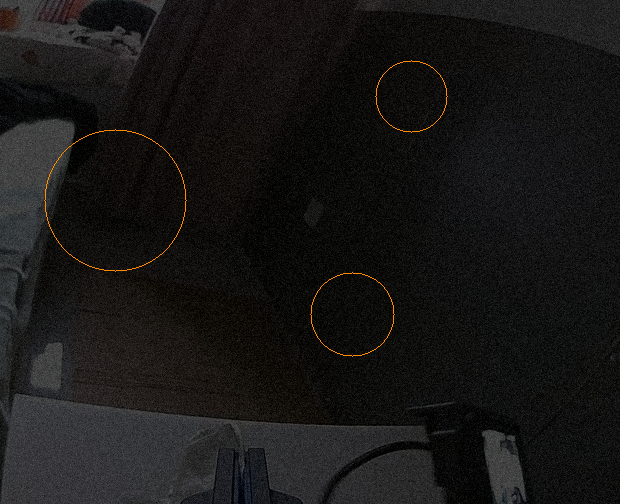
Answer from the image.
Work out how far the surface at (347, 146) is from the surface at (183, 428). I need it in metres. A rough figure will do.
1.2
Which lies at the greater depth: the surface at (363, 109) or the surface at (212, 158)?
surface at (212, 158)
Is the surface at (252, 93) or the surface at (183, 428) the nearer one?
surface at (183, 428)
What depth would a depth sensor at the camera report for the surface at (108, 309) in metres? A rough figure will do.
1.0
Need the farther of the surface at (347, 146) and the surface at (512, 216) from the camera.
surface at (347, 146)
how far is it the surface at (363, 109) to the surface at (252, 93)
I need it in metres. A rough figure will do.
0.4
